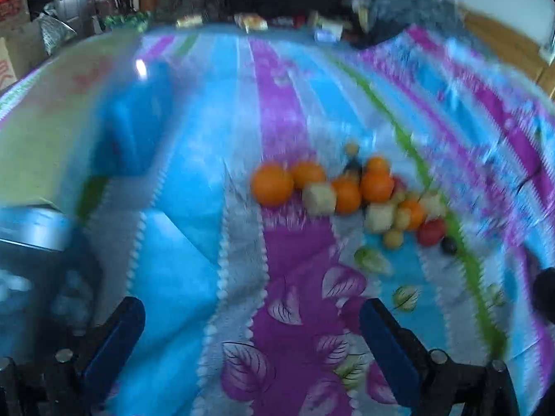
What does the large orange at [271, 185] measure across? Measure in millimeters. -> 42 millimeters
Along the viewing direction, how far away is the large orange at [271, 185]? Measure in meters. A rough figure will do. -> 0.23 meters
